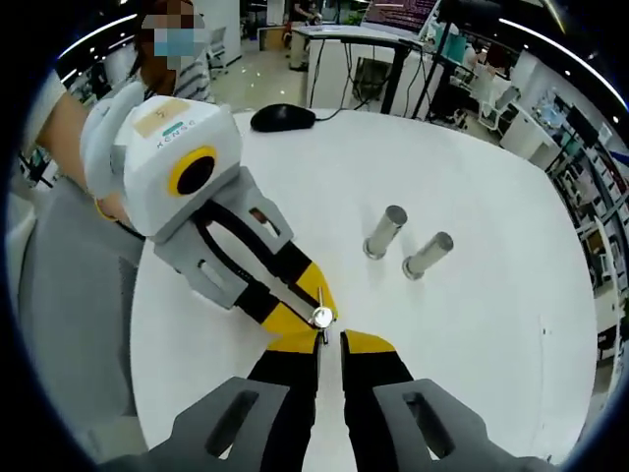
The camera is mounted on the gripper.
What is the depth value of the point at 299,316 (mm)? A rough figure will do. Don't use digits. One hundred thirty-three millimetres
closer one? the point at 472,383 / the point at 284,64 The point at 472,383
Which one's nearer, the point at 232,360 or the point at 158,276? The point at 232,360
